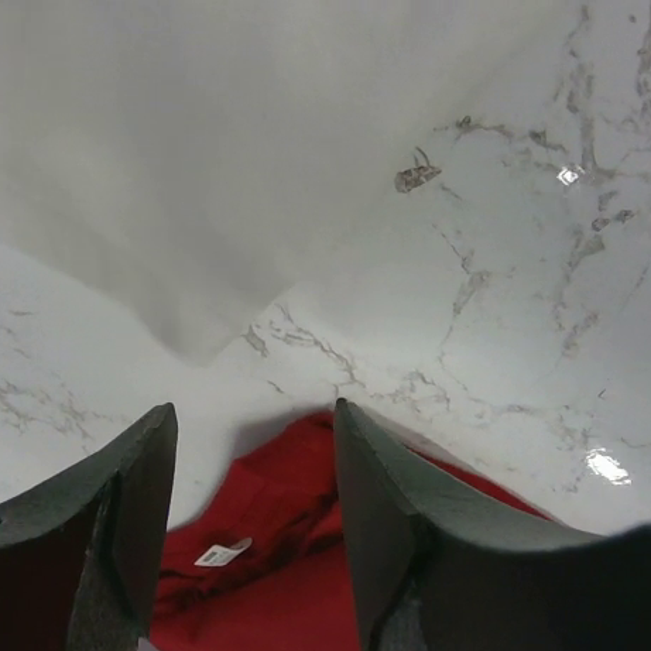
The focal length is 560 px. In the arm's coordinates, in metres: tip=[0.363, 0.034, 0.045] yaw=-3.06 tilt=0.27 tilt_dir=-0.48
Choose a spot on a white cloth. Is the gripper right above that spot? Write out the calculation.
White cloth: pixel (177, 151)
Spot straight below the gripper: (279, 329)
Error right in the image ~ -0.027 m
Error up in the image ~ 0.055 m
Image right, in the arm's axes = (cos(yaw), sin(yaw)) = (cos(-3.06), sin(-3.06)) = (-0.997, -0.082)
Image up, in the arm's axes = (-sin(yaw), cos(yaw)) = (0.082, -0.997)
Move = error right * image right + error up * image up = -0.027 * (-0.997, -0.082) + 0.055 * (0.082, -0.997) = (0.031, -0.053) m
Target = tip + move = (0.363, 0.034) + (0.031, -0.053) = (0.394, -0.019) m
Distance to move = sqrt(0.031**2 + (-0.053)**2) = 0.061 m
Lined up (within 0.02 m)? 0.061 >= 0.02, so no
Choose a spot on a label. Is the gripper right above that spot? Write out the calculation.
Label: pixel (218, 557)
Spot straight below the gripper: (279, 329)
Error right in the image ~ -0.024 m
Error up in the image ~ -0.136 m
Image right, in the arm's axes = (cos(yaw), sin(yaw)) = (cos(-3.06), sin(-3.06)) = (-0.997, -0.082)
Image up, in the arm's axes = (-sin(yaw), cos(yaw)) = (0.082, -0.997)
Move = error right * image right + error up * image up = -0.024 * (-0.997, -0.082) + (-0.136) * (0.082, -0.997) = (0.013, 0.138) m
Target = tip + move = (0.363, 0.034) + (0.013, 0.138) = (0.376, 0.172) m
Distance to move = sqrt(0.013**2 + 0.138**2) = 0.139 m
Lined up (within 0.02 m)? 0.139 >= 0.02, so no
